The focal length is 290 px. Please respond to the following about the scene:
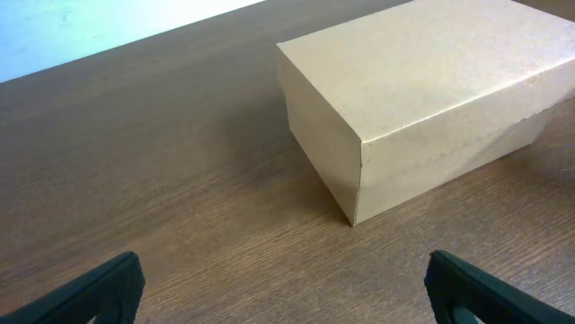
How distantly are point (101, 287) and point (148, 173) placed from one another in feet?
0.830

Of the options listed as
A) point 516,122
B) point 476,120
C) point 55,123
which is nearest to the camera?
point 476,120

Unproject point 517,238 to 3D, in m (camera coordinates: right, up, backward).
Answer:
(0.173, -0.057, -0.217)

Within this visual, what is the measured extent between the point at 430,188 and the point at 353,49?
135 mm

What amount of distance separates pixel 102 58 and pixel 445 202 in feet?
1.852

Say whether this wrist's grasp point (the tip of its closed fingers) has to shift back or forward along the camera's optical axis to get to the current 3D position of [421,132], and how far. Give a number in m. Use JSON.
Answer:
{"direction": "forward", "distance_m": 0.080}

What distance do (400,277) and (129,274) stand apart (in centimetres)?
18.4

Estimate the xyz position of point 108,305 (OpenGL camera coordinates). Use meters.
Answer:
(-0.049, -0.039, -0.078)

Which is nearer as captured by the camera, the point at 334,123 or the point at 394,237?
the point at 334,123

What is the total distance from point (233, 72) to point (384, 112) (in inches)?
11.62

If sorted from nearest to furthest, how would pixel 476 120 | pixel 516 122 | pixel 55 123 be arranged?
pixel 476 120 < pixel 516 122 < pixel 55 123

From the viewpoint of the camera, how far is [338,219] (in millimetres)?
246

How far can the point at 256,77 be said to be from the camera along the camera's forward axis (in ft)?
1.315

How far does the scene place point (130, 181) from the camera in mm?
303

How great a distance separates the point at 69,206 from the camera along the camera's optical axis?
29.0cm

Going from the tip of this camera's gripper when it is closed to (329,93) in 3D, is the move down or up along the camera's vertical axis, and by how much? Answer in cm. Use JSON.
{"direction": "up", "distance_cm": 7.9}

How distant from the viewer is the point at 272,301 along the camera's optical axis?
209mm

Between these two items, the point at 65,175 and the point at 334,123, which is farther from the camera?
the point at 65,175

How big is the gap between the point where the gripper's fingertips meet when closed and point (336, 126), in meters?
0.114

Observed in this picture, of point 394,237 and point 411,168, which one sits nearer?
point 411,168

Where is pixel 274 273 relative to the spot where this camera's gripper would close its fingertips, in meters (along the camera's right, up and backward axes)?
(-0.009, -0.050, -0.127)

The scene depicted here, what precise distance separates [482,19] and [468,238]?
173mm

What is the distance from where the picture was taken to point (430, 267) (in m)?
0.094

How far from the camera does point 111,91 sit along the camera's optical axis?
426 millimetres

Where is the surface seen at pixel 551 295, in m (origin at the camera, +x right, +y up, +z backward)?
(0.174, -0.088, -0.191)

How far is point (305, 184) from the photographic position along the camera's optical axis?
273 millimetres

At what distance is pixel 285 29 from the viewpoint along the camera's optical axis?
48.7cm
